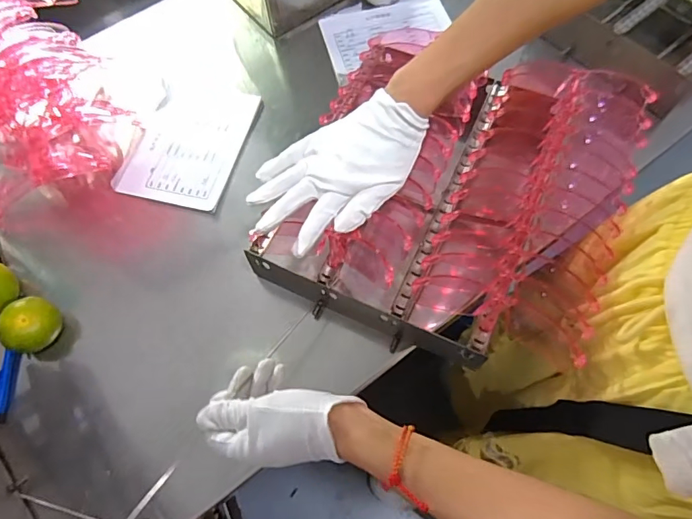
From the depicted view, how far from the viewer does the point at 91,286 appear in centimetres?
53.7

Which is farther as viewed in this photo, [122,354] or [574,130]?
[122,354]

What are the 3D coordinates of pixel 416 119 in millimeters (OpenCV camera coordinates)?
(61, -121, 410)

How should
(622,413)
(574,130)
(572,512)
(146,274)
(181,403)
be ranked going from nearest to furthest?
(572,512) → (622,413) → (574,130) → (146,274) → (181,403)

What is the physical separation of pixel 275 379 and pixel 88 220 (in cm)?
32.9

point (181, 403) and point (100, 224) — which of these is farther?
point (181, 403)

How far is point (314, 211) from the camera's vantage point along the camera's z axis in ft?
1.385

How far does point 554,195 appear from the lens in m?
0.440

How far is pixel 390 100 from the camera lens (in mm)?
414

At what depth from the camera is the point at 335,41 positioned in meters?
0.658

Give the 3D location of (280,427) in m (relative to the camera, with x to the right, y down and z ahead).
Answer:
(-0.049, 0.126, 0.356)

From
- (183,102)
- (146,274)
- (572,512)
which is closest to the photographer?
(572,512)

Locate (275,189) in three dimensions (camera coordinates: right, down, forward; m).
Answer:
(-0.065, -0.065, 0.441)

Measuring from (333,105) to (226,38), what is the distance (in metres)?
0.280

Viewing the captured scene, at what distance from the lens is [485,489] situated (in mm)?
313

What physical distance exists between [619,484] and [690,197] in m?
0.238

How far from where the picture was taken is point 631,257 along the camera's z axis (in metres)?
0.393

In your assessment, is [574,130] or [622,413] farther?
[574,130]

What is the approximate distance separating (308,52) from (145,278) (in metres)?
0.379

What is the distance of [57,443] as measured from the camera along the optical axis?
0.497 meters

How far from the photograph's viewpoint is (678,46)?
2.040ft

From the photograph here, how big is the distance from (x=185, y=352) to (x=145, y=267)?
0.743 feet

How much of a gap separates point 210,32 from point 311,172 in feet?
1.271
